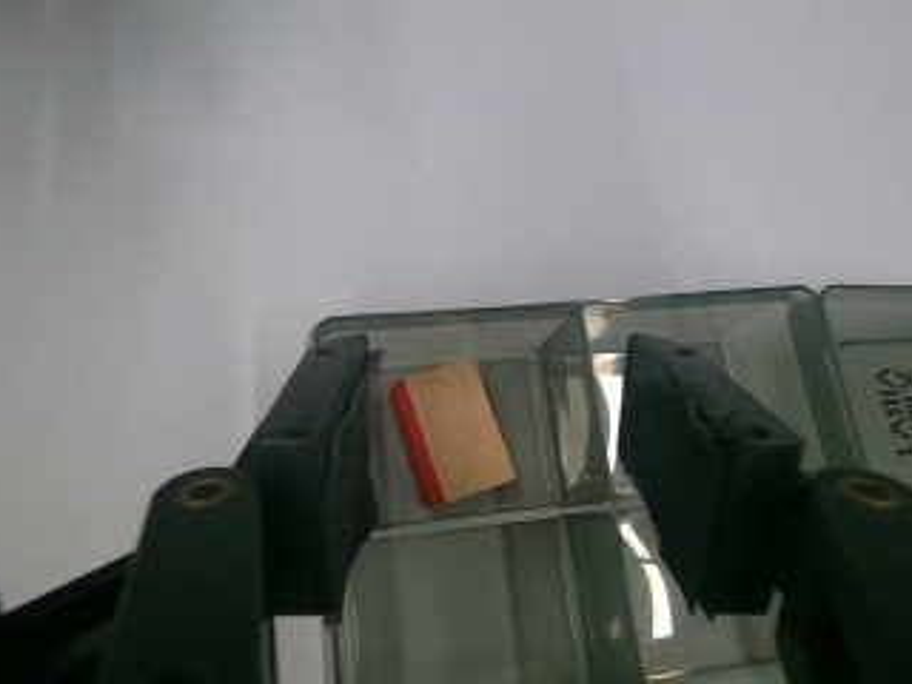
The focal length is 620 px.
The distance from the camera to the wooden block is 16 cm.
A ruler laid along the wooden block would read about 3 cm.
